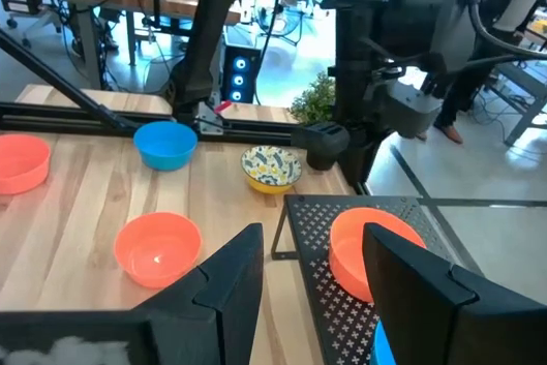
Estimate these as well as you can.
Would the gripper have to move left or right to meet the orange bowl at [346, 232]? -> right
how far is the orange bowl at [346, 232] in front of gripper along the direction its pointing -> 24.2 cm
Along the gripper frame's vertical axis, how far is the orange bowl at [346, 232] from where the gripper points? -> down 12.8 cm
